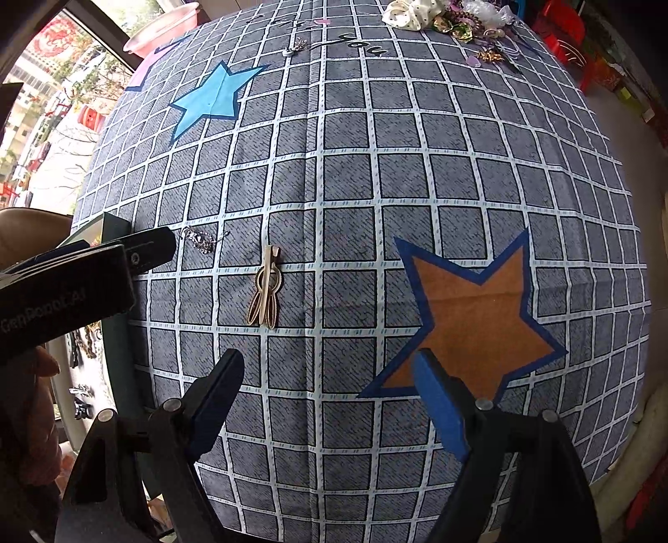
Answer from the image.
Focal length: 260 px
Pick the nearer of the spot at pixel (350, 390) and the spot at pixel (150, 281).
The spot at pixel (350, 390)
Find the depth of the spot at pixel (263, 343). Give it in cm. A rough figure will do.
~17 cm
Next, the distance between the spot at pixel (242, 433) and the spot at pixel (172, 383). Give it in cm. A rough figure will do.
~8 cm
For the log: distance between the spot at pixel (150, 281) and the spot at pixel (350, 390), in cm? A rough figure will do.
~19 cm
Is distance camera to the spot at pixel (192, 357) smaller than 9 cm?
No
